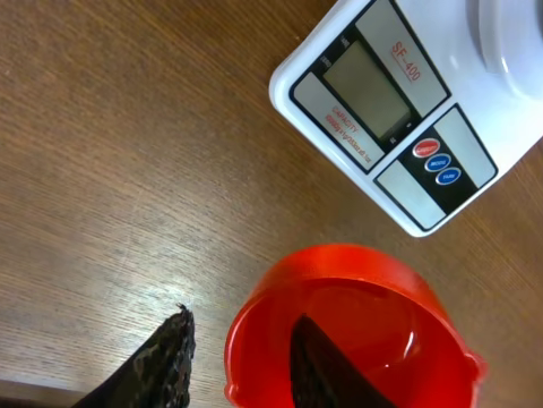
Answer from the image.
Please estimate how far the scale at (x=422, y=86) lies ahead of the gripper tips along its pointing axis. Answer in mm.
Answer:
111 mm
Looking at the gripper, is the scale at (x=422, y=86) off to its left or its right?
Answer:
right
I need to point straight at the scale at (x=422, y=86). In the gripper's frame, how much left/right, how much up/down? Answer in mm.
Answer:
right: 84 mm / up: 46 mm
